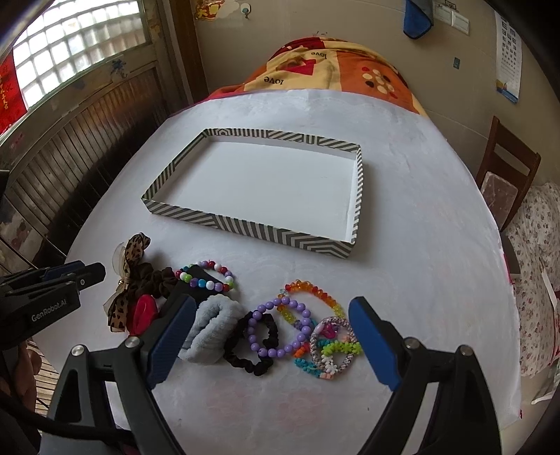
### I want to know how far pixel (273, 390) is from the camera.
about 18.0 centimetres

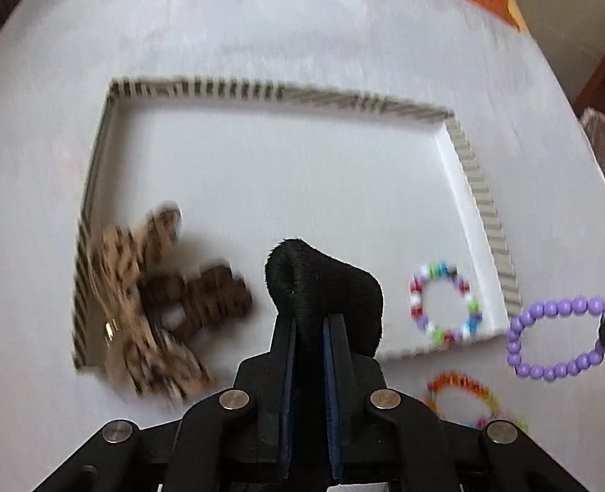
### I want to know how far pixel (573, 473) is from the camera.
about 26.2 centimetres

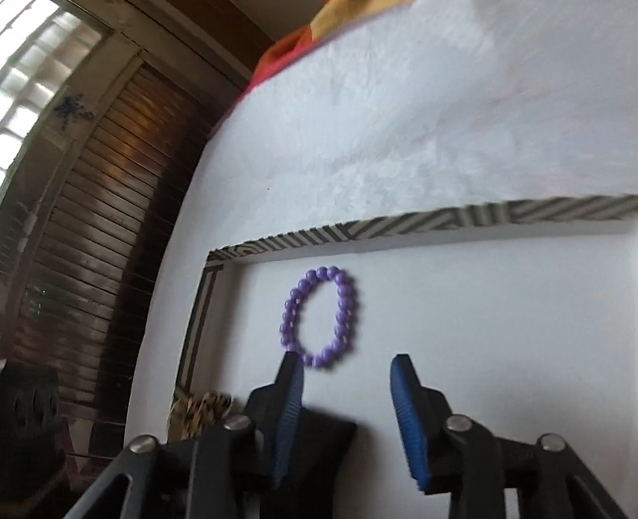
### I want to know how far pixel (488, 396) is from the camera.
about 13.3 centimetres

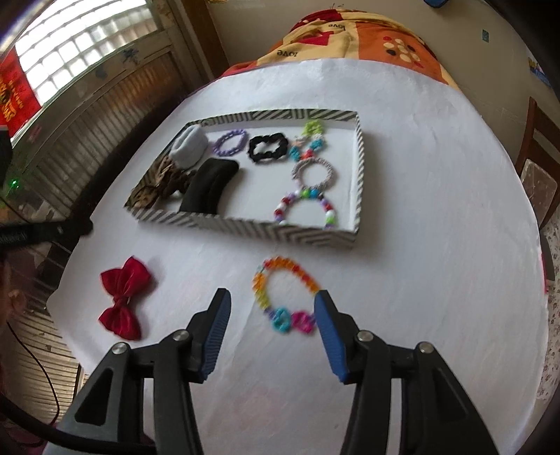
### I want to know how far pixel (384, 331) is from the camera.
about 16.0 centimetres

